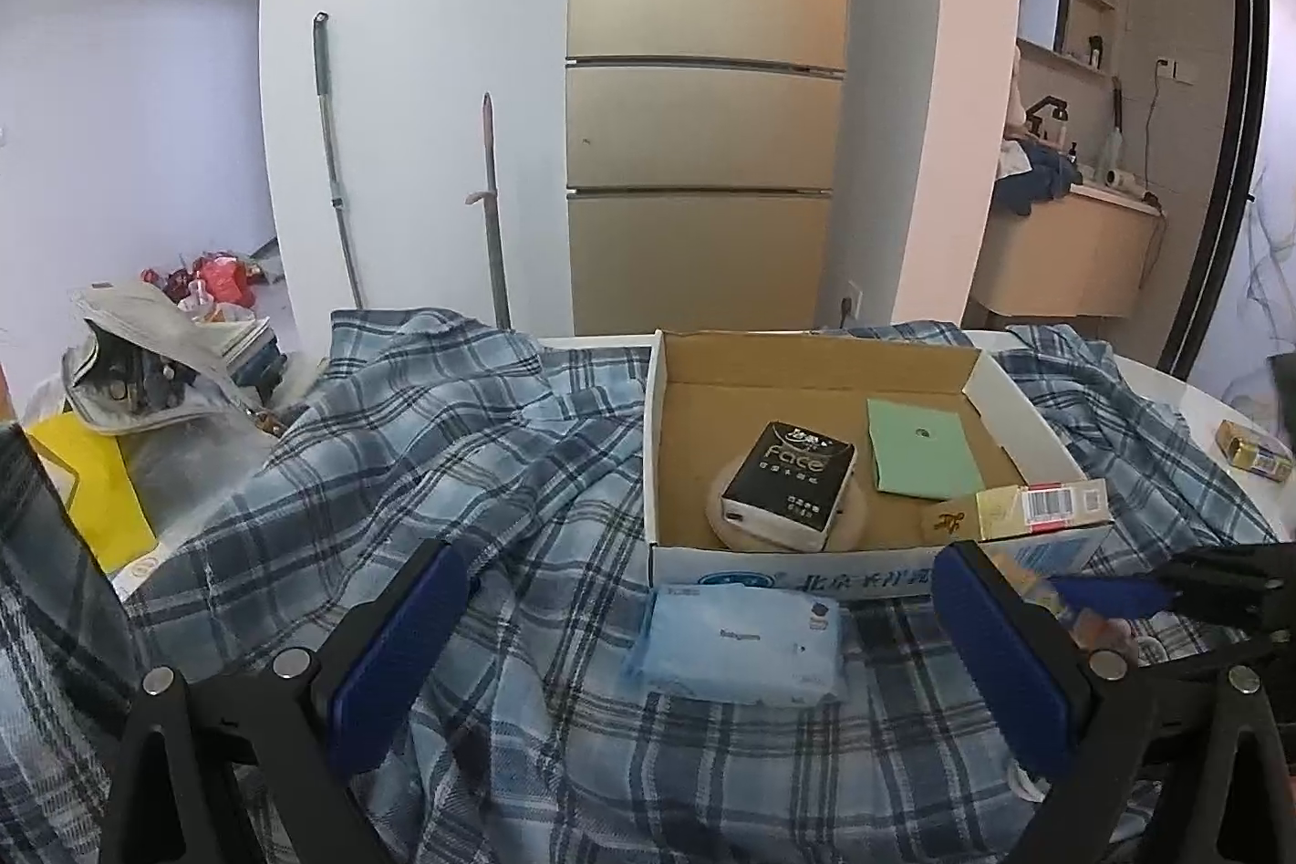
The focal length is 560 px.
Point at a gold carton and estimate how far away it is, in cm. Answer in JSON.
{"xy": [1039, 510], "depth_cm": 22.3}
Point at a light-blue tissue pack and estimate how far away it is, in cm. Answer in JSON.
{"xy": [733, 647], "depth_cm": 19.0}
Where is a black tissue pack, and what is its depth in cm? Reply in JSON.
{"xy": [797, 473], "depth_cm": 25.4}
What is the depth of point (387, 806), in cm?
12.0
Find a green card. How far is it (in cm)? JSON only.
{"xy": [920, 446], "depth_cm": 33.0}
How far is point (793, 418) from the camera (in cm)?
35.7
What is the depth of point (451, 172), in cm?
135.1
